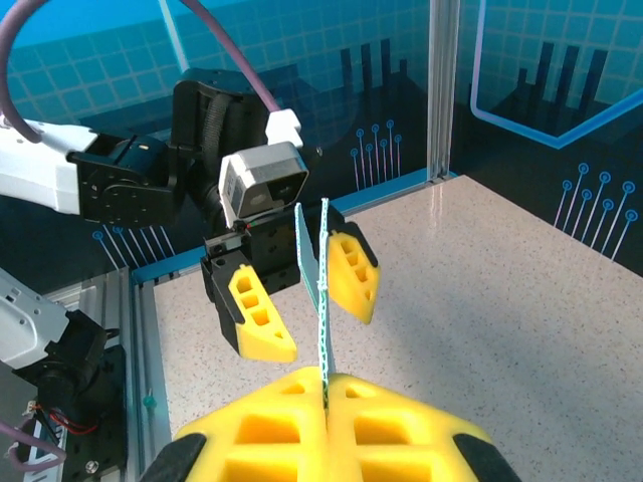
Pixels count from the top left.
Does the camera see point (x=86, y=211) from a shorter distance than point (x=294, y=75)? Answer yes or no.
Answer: Yes
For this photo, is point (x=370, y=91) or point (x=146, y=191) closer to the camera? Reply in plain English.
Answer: From the camera's viewpoint, the closer of point (x=370, y=91) and point (x=146, y=191) is point (x=146, y=191).
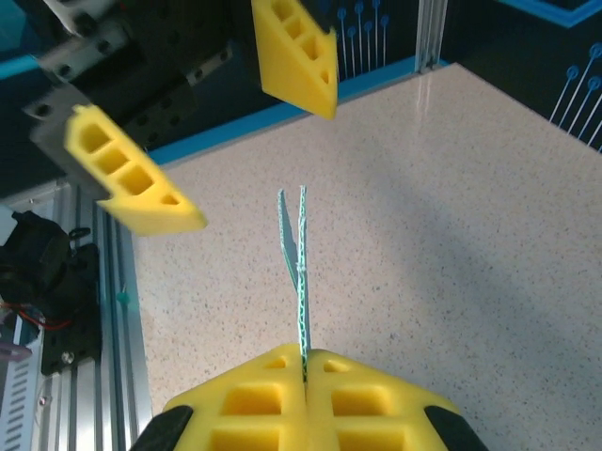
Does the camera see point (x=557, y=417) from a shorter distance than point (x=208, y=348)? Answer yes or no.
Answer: Yes
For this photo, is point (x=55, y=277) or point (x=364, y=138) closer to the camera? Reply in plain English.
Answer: From the camera's viewpoint, the closer of point (x=55, y=277) and point (x=364, y=138) is point (x=55, y=277).
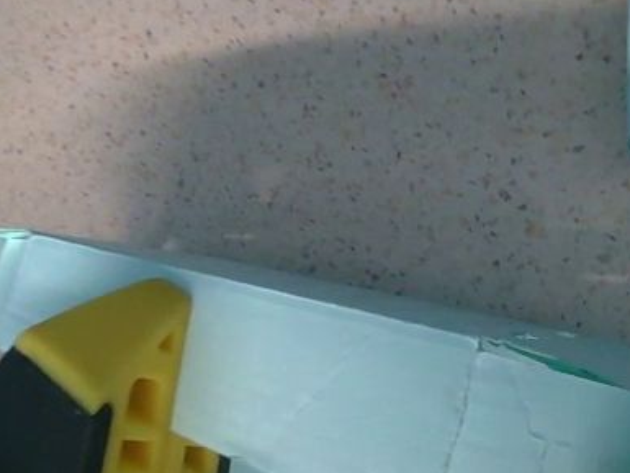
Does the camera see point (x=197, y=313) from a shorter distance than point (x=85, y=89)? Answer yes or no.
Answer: Yes
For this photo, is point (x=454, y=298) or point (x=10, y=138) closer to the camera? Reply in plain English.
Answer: From the camera's viewpoint, the closer of point (x=454, y=298) and point (x=10, y=138) is point (x=454, y=298).
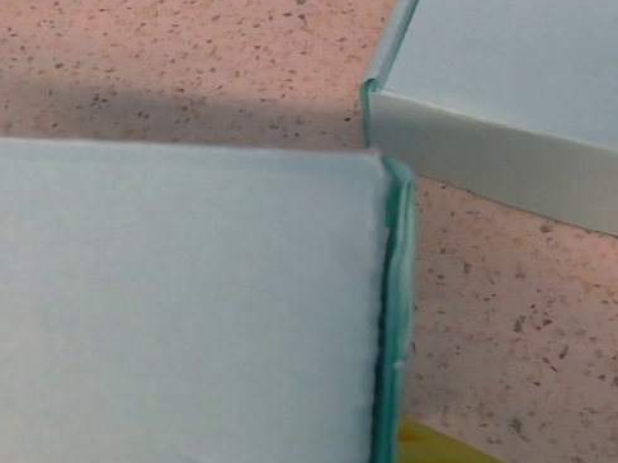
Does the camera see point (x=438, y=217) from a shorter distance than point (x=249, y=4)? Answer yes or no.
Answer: Yes
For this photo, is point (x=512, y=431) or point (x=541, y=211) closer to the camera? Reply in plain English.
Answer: From the camera's viewpoint, the closer of point (x=512, y=431) and point (x=541, y=211) is point (x=512, y=431).
